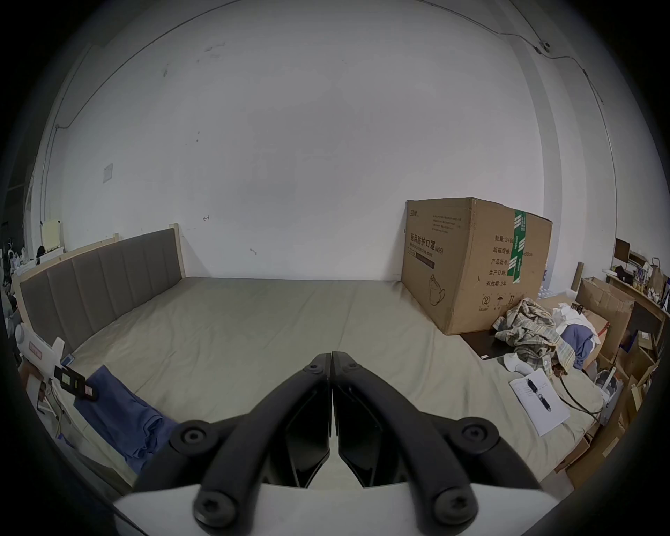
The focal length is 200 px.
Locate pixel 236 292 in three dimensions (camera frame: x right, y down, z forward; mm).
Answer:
(-517, 128, 956)

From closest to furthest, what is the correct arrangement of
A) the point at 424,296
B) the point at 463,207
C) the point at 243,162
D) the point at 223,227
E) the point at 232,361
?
the point at 232,361, the point at 463,207, the point at 424,296, the point at 243,162, the point at 223,227

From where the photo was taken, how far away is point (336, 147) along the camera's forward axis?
995 mm

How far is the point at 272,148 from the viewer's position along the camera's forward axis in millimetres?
983

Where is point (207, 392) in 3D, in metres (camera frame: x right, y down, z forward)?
(-0.323, 0.313, 0.369)

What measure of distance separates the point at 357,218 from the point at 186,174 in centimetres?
118.3

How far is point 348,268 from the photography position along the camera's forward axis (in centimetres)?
120.3

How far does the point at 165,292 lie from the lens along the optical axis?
0.893m

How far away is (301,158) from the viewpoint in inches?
39.77

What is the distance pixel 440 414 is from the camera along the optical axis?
33.6 cm

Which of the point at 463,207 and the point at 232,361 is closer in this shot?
the point at 232,361

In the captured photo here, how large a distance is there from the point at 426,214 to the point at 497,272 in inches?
16.72

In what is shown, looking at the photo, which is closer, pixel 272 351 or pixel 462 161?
pixel 272 351

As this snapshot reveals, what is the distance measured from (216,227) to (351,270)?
907 millimetres

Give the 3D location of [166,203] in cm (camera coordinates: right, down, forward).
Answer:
(-120.7, -46.6, 103.3)

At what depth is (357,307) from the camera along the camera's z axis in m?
0.860

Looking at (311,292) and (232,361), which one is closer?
(232,361)

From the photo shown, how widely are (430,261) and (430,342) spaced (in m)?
0.365

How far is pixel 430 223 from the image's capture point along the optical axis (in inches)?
32.14

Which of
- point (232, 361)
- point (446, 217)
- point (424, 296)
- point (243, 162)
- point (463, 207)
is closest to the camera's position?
point (232, 361)

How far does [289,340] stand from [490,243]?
75.8 cm

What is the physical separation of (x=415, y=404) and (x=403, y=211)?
1.013 m

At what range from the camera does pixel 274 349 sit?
57.2 centimetres
